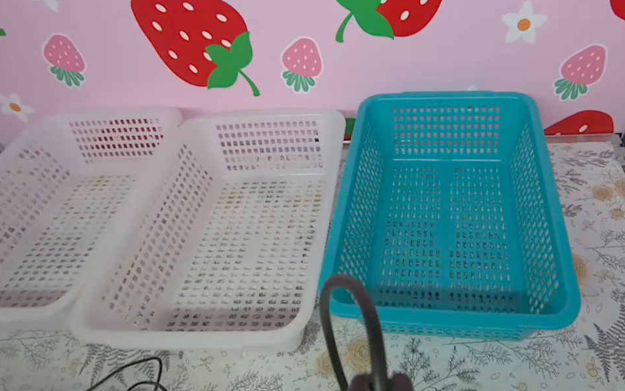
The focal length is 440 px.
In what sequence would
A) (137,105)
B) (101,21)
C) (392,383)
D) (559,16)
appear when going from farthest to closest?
(137,105), (101,21), (559,16), (392,383)

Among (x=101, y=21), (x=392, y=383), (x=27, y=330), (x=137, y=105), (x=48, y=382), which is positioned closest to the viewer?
(x=392, y=383)

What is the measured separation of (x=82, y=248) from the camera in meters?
0.740

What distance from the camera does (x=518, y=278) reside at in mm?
538

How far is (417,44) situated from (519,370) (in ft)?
1.444

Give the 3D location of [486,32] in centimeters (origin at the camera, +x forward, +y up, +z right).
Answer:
(61.1, 22.9, 26.2)

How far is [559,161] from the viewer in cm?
64.5

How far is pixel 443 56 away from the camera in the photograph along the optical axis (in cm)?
65.4

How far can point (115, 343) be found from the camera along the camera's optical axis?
497 millimetres

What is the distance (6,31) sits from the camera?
30.89 inches

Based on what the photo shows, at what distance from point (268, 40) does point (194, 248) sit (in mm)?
315

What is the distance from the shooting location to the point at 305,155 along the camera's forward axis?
0.721 metres

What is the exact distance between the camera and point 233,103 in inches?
31.48

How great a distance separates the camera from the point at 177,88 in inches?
31.58

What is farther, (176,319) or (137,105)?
(137,105)

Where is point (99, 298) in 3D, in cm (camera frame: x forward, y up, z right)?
(54.9, -10.3, -23.1)

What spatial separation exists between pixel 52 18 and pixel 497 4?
2.266 ft

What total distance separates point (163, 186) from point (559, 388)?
1.814ft

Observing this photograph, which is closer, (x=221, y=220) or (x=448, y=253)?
(x=448, y=253)

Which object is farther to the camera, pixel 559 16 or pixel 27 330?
pixel 27 330

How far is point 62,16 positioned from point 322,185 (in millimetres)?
478

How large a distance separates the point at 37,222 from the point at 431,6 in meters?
0.694

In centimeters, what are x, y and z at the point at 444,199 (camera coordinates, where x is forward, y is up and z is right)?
(64.8, -0.4, 20.4)
